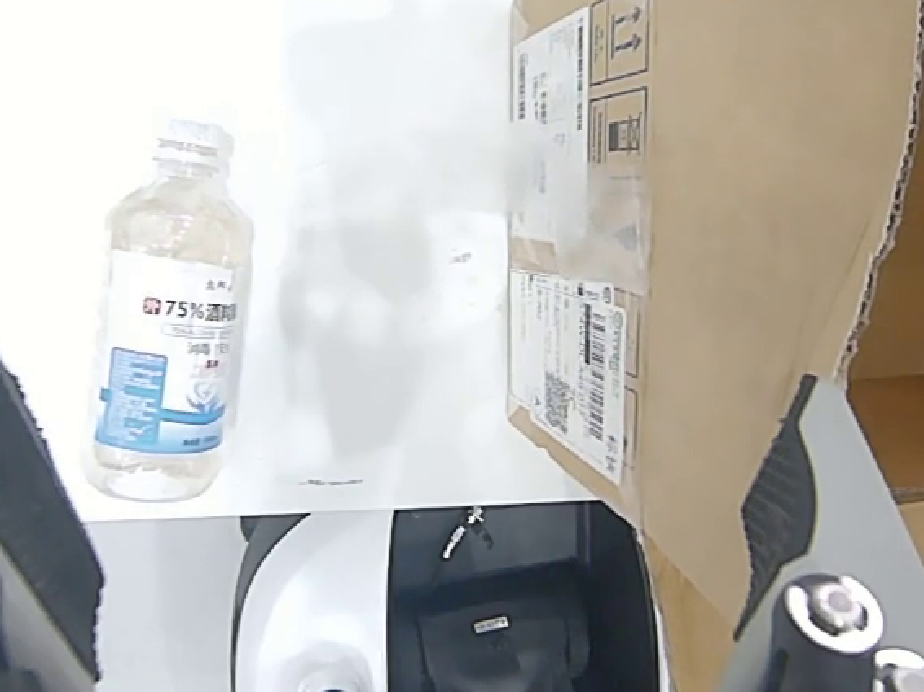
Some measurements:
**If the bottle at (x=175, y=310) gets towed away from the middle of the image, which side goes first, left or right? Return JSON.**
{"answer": "left"}

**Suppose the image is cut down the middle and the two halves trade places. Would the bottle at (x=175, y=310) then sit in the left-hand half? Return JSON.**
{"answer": "no"}

